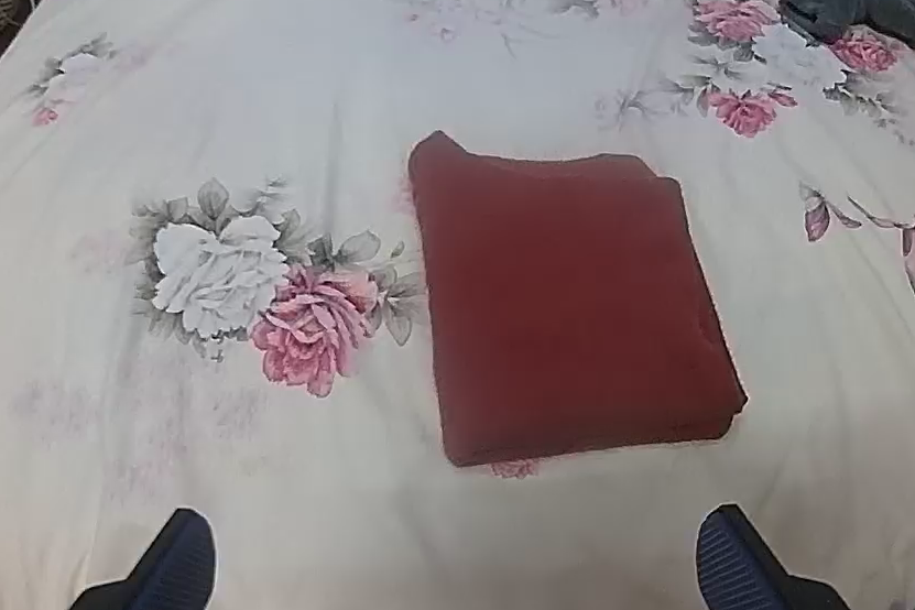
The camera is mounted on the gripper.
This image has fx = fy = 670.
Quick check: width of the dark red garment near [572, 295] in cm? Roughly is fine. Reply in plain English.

From the image, the width of the dark red garment near [572, 295] is estimated at 24 centimeters.

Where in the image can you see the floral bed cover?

[346, 42]

